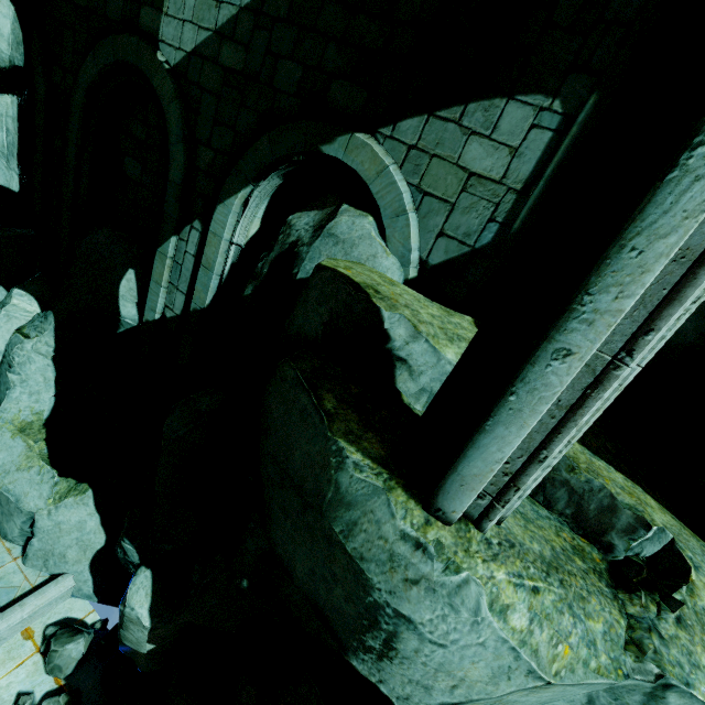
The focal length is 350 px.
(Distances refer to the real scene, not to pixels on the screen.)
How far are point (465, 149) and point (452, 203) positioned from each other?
0.62 metres

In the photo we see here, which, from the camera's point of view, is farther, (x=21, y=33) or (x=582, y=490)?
(x=21, y=33)

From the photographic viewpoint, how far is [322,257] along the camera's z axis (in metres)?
5.07

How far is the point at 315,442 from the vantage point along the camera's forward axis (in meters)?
2.48

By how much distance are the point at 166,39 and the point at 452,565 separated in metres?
8.73

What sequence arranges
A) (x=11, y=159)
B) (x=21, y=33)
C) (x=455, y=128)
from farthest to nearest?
1. (x=11, y=159)
2. (x=21, y=33)
3. (x=455, y=128)

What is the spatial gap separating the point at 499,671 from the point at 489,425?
3.93 ft

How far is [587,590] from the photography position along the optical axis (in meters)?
1.94

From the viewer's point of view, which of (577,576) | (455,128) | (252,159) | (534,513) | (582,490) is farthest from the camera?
(252,159)

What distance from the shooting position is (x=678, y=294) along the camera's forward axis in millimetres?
1377

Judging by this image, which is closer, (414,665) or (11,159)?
(414,665)

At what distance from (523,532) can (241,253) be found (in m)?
6.10

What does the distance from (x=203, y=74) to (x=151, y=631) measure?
32.2 ft

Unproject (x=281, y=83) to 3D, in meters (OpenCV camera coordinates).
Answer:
(-1.07, -4.05, 5.30)

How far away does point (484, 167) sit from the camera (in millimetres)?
4254

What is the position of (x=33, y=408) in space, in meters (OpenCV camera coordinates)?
(-7.46, 1.30, 8.24)

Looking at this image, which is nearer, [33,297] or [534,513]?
[534,513]

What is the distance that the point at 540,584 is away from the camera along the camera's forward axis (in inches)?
71.8

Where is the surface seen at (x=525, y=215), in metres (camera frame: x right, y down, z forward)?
(2.02, -1.60, 4.11)

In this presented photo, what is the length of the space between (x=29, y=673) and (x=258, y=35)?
12352mm

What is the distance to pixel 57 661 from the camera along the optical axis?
23.2ft

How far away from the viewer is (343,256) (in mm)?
4980

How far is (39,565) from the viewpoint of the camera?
7.98 meters
